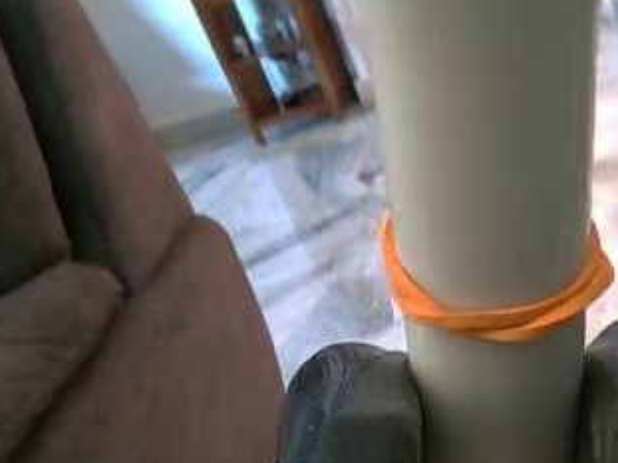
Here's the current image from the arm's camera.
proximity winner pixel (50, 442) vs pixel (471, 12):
pixel (471, 12)
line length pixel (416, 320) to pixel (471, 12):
3.3 centimeters
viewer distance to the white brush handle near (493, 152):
6.9 centimeters
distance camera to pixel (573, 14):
6.5 centimeters
